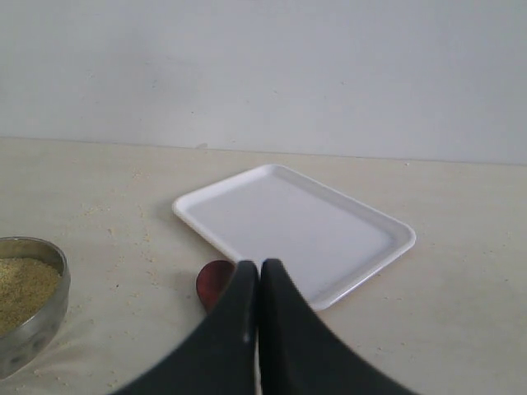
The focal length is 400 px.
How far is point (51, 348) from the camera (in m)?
0.348
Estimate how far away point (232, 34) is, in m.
0.614
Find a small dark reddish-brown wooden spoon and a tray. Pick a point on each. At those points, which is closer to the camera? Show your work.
Small dark reddish-brown wooden spoon: at (212, 279), depth ≈ 39.1 cm
Tray: at (268, 211), depth ≈ 52.9 cm
Compare the depths: 39.1 < 52.9
Answer: small dark reddish-brown wooden spoon
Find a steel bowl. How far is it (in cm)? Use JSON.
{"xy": [20, 345], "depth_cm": 29.7}
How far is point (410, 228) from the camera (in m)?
0.477
